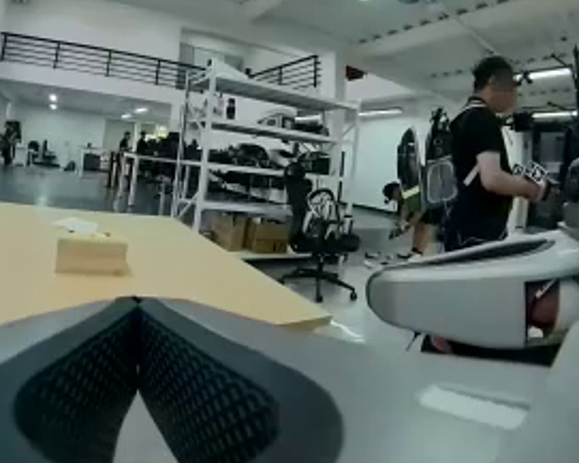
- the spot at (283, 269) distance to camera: 3407 millimetres
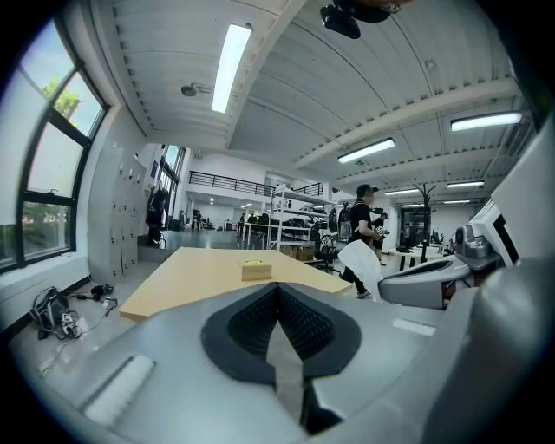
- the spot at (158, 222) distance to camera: 2331 millimetres
